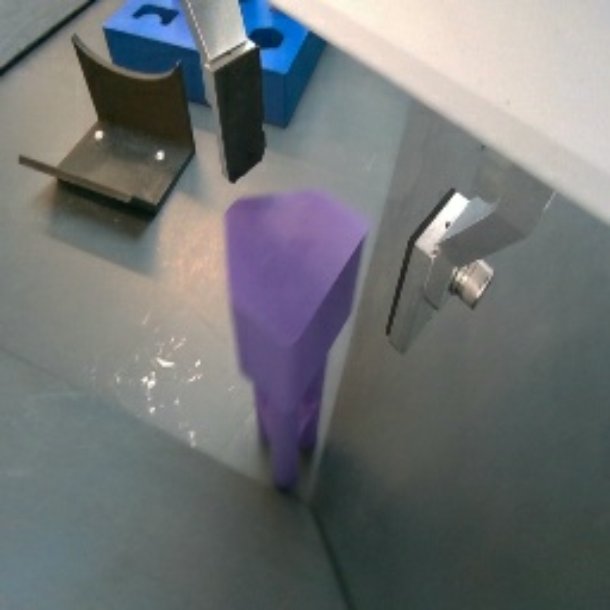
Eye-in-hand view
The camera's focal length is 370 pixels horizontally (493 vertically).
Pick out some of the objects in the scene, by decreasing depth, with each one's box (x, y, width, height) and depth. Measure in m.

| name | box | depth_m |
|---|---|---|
| blue block with holes | [102, 0, 222, 126] | 0.416 |
| black curved bracket | [19, 36, 176, 178] | 0.394 |
| purple plastic object | [226, 191, 141, 297] | 0.136 |

